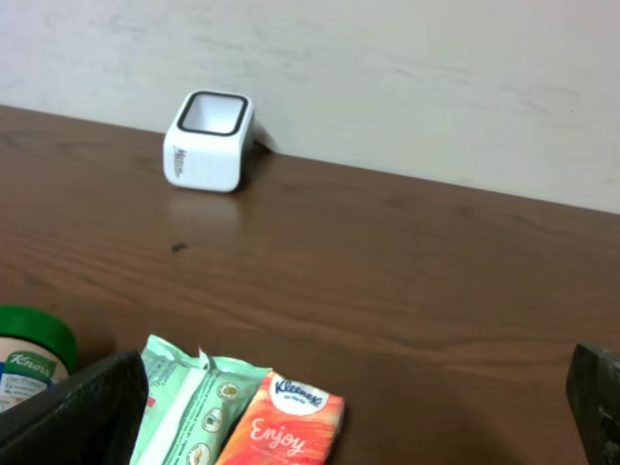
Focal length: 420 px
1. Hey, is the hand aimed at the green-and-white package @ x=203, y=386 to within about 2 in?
No.
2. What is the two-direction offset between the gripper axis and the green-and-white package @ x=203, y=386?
In gripper coordinates, pointing the fingers straight at the green-and-white package @ x=203, y=386 calls for a shift of 8.3 cm to the left and 10.6 cm down.
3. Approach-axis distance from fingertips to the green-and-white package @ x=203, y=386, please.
Along the gripper's pointing direction, the green-and-white package @ x=203, y=386 lies ahead of the fingertips by 10.5 cm.
